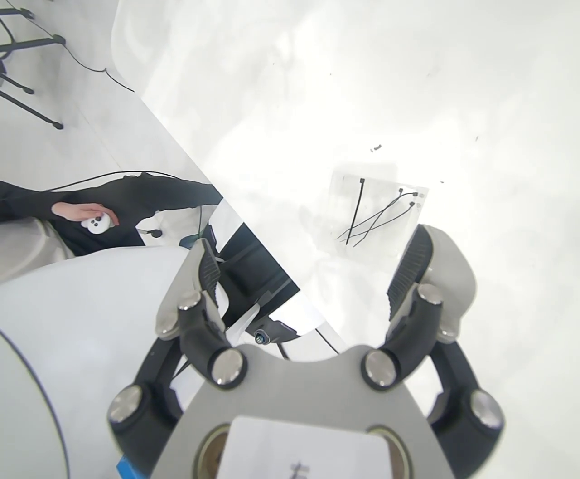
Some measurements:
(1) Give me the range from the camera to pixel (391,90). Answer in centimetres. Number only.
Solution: 21.5
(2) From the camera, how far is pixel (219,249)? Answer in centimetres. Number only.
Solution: 81.0
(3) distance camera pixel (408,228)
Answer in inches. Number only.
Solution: 9.2
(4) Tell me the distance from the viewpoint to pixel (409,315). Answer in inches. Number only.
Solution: 2.8
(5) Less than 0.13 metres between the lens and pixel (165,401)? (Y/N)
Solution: Y
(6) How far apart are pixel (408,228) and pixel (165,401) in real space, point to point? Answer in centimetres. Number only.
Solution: 24.0
